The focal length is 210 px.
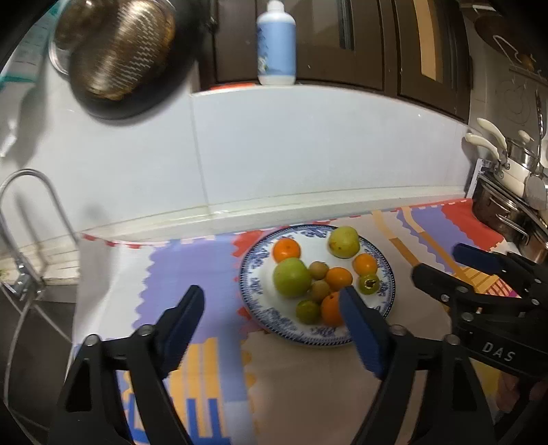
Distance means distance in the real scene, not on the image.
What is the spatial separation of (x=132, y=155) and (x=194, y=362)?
11.78 inches

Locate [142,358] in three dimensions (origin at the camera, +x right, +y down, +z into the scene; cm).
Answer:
(-4.5, 4.5, 5.4)

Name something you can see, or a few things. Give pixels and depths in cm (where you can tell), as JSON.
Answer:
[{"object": "blue bottle", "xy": [276, 45]}, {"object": "faucet", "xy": [24, 274]}, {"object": "blue-and-white patterned plate", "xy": [274, 317], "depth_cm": 22.4}]

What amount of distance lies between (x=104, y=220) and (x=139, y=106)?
0.225 metres

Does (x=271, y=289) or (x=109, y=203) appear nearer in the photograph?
(x=271, y=289)

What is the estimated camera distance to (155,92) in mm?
199

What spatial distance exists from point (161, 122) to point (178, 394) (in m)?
0.342

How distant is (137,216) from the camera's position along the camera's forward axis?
1.047ft

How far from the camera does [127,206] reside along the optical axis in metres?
0.304

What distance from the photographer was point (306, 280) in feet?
0.782

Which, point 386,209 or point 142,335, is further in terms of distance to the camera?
point 386,209

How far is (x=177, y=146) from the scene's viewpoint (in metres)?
0.269

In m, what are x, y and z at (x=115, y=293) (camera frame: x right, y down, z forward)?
(-0.250, 0.098, 0.258)

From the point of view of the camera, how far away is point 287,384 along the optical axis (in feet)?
0.550

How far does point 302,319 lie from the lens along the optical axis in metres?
0.215

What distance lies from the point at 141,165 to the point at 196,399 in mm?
323

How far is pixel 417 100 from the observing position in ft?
1.078

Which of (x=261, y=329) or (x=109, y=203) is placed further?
(x=109, y=203)
